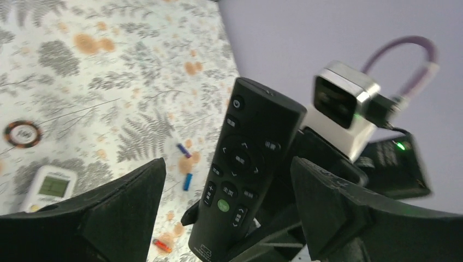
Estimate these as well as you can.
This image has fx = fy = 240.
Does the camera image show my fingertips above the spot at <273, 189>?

Yes.

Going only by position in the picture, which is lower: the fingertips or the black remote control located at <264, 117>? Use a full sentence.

The fingertips are lower in the picture.

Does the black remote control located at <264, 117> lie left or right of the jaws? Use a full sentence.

Relative to my fingers, the black remote control located at <264, 117> is on my right.

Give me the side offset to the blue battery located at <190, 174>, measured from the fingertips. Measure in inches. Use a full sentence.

Seen from the wrist camera, the blue battery located at <190, 174> is offset from the fingertips by 3.9 inches to the left.

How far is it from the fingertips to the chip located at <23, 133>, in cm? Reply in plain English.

Straight-line range from the fingertips to the chip located at <23, 133>: 34.4 centimeters.

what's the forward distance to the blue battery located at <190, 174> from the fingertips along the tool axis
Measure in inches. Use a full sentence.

Measured along the approach axis, the fingertips are short of the blue battery located at <190, 174> by 7.9 inches.

